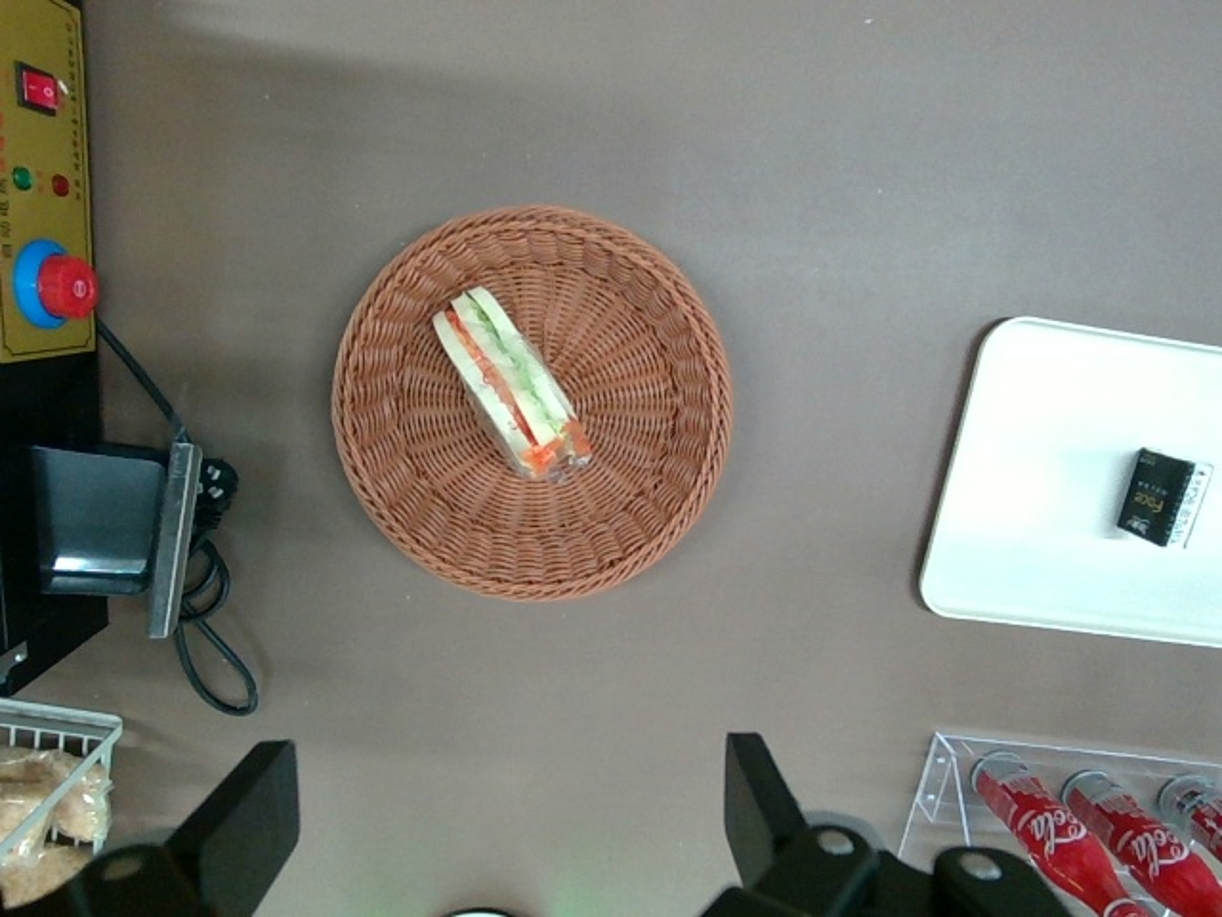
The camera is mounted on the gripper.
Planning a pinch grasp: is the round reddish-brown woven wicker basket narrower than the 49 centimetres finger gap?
yes
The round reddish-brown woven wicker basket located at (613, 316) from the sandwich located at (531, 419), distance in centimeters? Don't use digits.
thirteen centimetres
